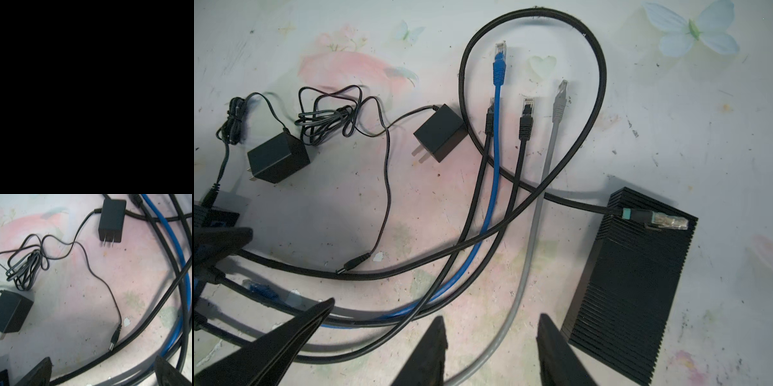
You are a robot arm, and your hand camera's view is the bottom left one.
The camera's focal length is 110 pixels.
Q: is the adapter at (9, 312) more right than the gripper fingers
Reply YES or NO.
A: NO.
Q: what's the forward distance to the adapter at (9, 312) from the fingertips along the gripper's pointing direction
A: The adapter at (9, 312) is 6.6 centimetres ahead.
